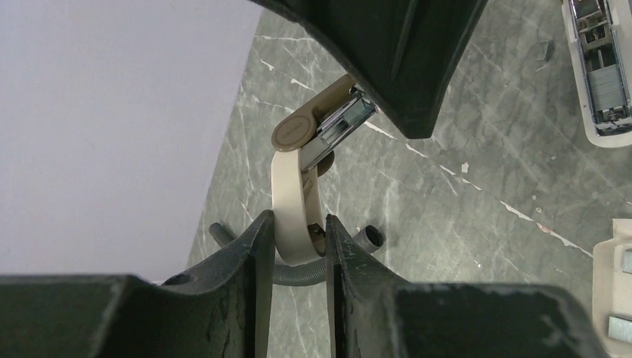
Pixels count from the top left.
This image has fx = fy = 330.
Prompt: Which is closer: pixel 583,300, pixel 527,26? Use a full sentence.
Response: Of pixel 583,300 and pixel 527,26, nearest the camera position is pixel 583,300.

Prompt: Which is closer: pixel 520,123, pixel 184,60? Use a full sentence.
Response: Of pixel 520,123 and pixel 184,60, nearest the camera position is pixel 520,123.

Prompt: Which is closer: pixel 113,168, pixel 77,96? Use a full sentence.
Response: Of pixel 113,168 and pixel 77,96, nearest the camera position is pixel 77,96.

